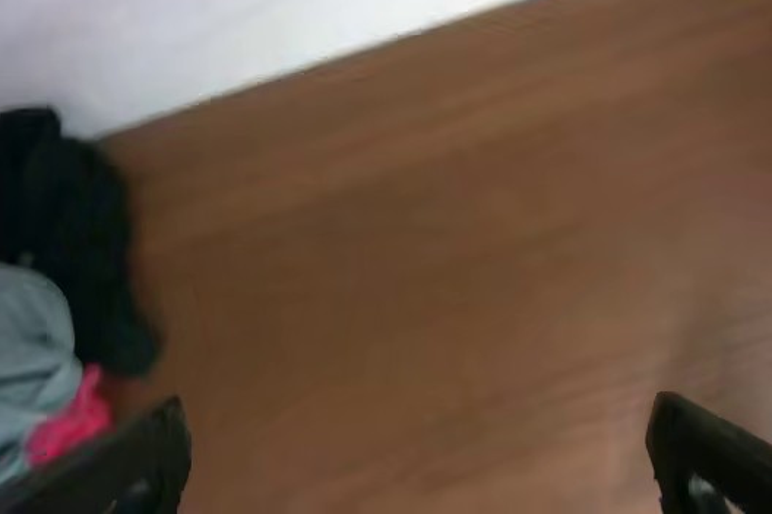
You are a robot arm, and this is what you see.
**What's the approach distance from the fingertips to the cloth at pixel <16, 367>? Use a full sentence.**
The cloth at pixel <16, 367> lies ahead of the gripper tips, along the gripper axis, by 19.7 centimeters.

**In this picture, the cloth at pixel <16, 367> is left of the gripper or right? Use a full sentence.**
With respect to the fingers, the cloth at pixel <16, 367> is located on the left.

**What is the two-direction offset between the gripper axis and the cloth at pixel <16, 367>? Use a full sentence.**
The alignment correction needed for the cloth at pixel <16, 367> in the end effector's frame is 29.4 centimeters to the left and 15.2 centimeters down.

